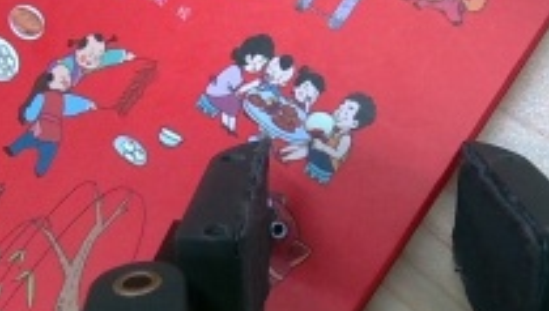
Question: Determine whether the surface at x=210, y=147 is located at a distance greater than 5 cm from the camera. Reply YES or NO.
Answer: YES.

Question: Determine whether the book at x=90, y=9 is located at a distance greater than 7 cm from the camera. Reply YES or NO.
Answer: YES.

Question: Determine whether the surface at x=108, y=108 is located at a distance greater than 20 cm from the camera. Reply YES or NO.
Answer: NO.

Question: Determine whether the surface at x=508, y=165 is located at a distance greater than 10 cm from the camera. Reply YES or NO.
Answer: NO.

